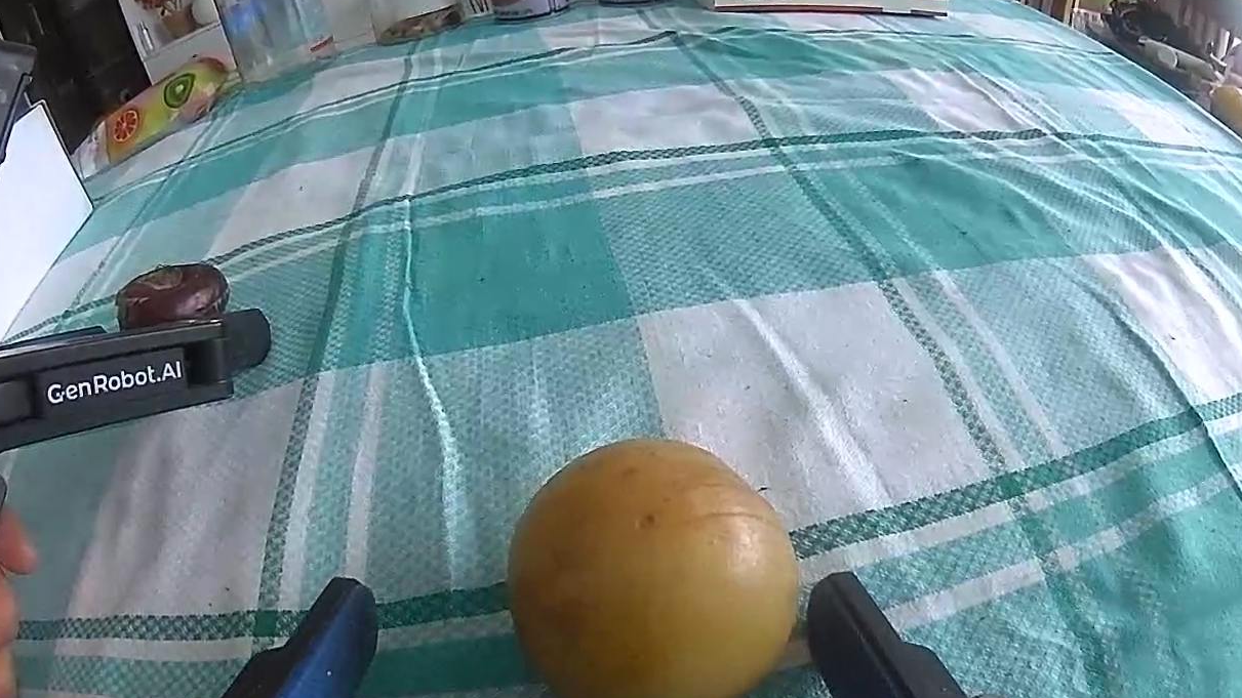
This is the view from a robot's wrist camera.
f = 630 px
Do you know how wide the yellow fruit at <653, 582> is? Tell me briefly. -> Measured across, the yellow fruit at <653, 582> comes to 4.5 cm.
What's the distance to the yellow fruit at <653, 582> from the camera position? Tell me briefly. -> The camera is separated from the yellow fruit at <653, 582> by 8.4 cm.
